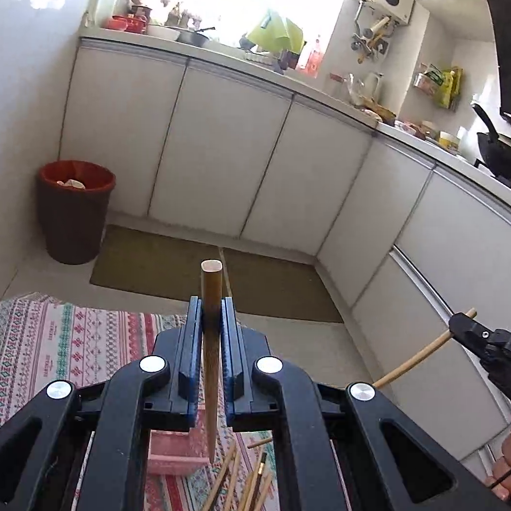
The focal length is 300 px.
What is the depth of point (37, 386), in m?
0.348
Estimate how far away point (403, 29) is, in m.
1.168
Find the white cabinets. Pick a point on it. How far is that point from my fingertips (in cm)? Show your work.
Where the fingertips would meet: pixel (212, 312), depth: about 13.1 cm
White cabinets: pixel (213, 145), depth: about 107.1 cm
Ahead = object depth - fingertip depth = 107.1 - 13.1 = 94.0 cm
Right of the fingertips: about 0.4 cm
Down from the fingertips: about -36.1 cm
Total distance = sqrt(ahead^2 + right^2 + down^2) = sqrt(94.0^2 + 0.4^2 + (-36.1)^2) = 100.7 cm
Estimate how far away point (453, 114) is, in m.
1.103
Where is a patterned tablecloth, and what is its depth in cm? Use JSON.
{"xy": [29, 354], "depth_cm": 38.7}
